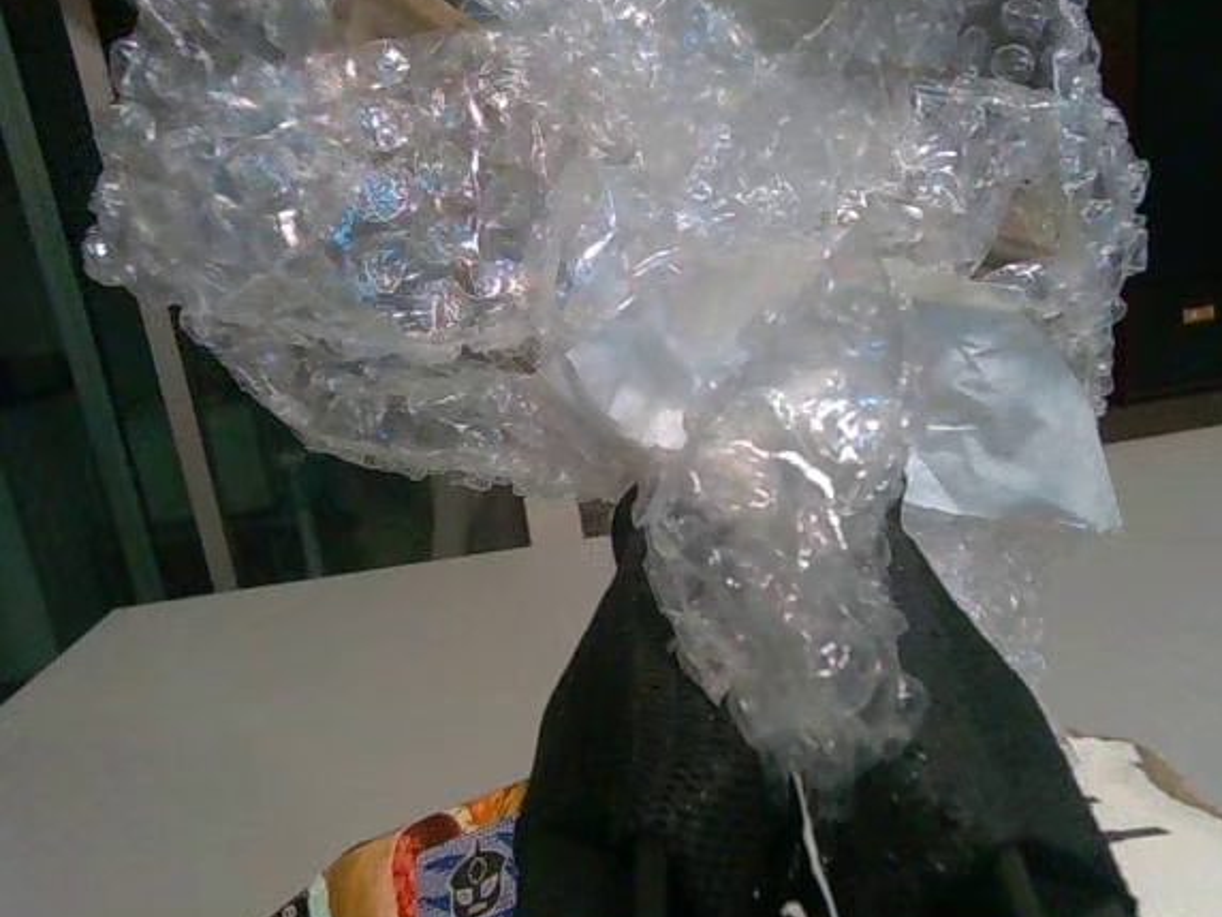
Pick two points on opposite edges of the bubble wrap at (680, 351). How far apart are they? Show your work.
Actual size ≈ 10.7 cm
Opposite edges: (214, 351), (1109, 351)
Apparent size = 1109 - 214 = 895 px
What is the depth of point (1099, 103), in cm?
10.0
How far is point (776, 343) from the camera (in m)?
0.077
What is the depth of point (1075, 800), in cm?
6.1
